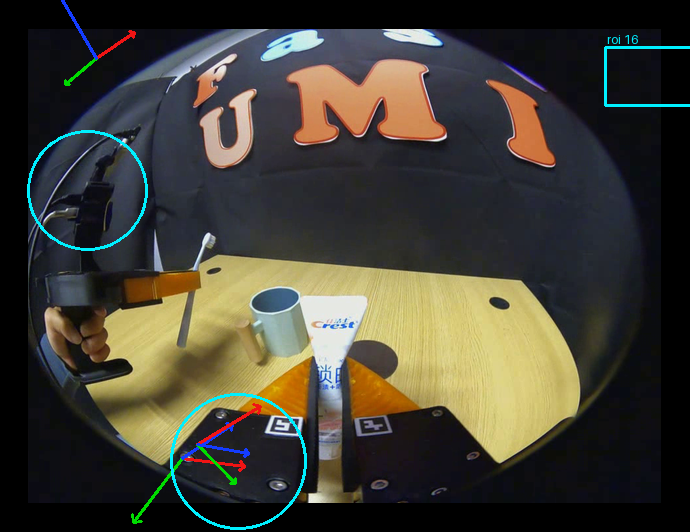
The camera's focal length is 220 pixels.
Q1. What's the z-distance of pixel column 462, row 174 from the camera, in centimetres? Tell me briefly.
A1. Its depth is about 41.4 centimeters.

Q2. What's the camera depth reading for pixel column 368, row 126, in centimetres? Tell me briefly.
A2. 40.8 centimeters.

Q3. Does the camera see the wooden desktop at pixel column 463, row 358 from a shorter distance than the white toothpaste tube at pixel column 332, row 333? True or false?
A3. False

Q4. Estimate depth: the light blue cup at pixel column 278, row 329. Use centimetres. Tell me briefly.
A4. The depth is 28.7 centimeters.

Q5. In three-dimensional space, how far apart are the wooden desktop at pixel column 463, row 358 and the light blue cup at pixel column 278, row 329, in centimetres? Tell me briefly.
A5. Looks like 29.8 centimeters.

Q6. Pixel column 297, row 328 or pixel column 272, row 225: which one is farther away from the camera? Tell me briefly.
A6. I'd go with pixel column 272, row 225.

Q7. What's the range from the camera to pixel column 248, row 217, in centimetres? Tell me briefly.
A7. Approximately 70.2 centimeters.

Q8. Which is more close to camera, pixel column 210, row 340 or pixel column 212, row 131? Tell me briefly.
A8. Pixel column 210, row 340, by the look of it.

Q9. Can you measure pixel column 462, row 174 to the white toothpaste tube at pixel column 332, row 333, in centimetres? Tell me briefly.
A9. Just about 50.6 centimeters.

